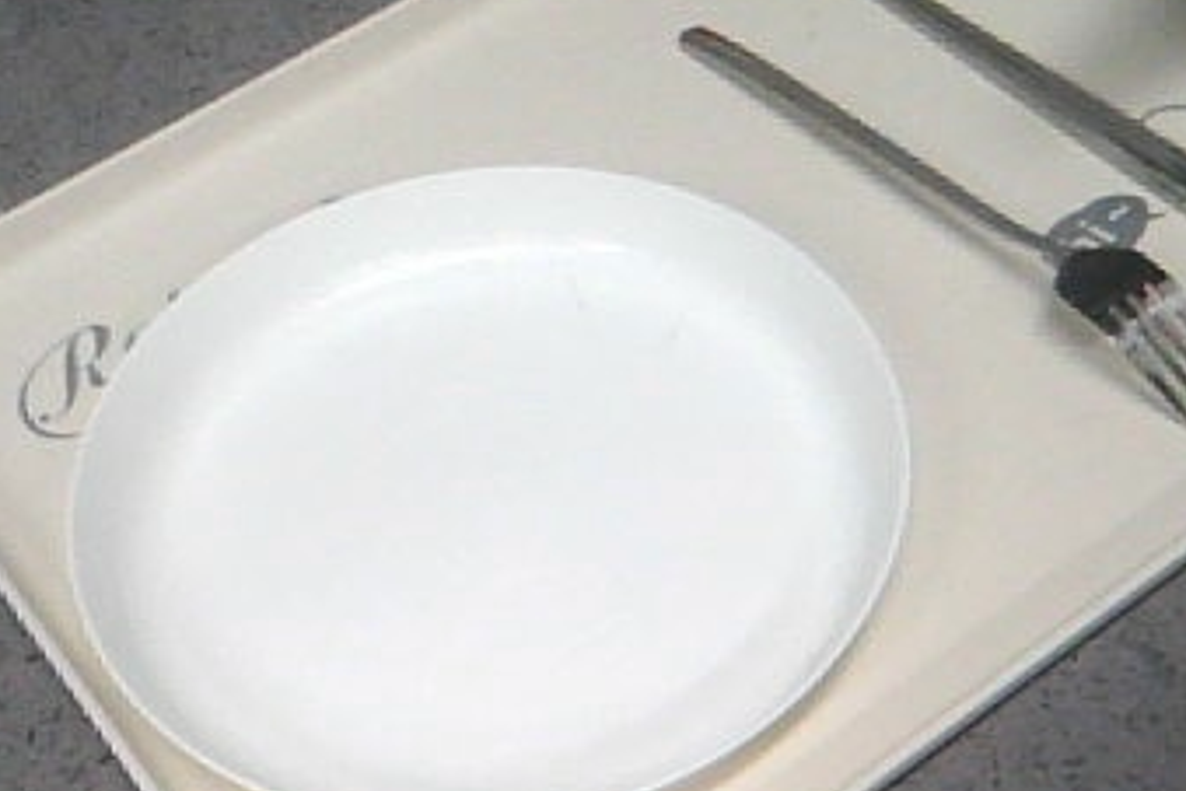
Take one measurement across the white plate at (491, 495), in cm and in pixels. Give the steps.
Real span ~ 18.2 cm
Edges: (75, 500), (904, 500)
Span in pixels = 904 - 75 = 829 px
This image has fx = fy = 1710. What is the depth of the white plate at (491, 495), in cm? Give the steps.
Distance = focal length * real span / span in pixels = 1710 * 18.2 / 829 = 37.5 cm
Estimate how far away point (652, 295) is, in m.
0.41
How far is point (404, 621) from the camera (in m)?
0.37
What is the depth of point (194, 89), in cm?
48.8
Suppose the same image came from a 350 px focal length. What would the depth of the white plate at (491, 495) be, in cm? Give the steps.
Distance = focal length * real span / span in pixels = 350 * 18.2 / 829 = 7.7 cm
